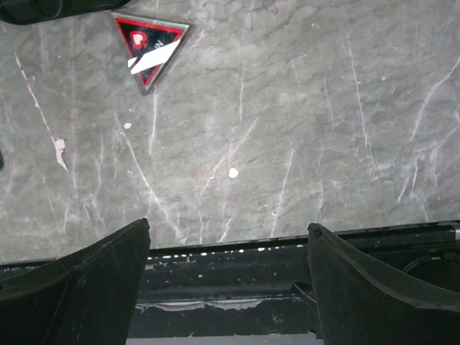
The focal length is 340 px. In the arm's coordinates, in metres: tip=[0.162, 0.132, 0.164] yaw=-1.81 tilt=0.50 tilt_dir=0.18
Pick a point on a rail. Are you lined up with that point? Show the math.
Rail: at (370, 235)
Spot straight below the gripper: (272, 134)
Offset right in the picture ≈ 0.093 m
Offset up in the picture ≈ -0.091 m
Picture right, in the arm's axes = (cos(yaw), sin(yaw)) = (cos(-1.81), sin(-1.81)) = (-0.237, -0.972)
Picture up, in the arm's axes = (-sin(yaw), cos(yaw)) = (0.972, -0.237)
Move = offset right × picture right + offset up × picture up = 0.093 × (-0.237, -0.972) + (-0.091) × (0.972, -0.237) = (-0.110, -0.069) m
Target = tip + move = (0.162, 0.132) + (-0.110, -0.069) = (0.052, 0.063) m
Distance to move = √((-0.110)² + (-0.069)²) = 0.130 m
Lined up (within 0.02 m)? 0.130 ≥ 0.02, so no
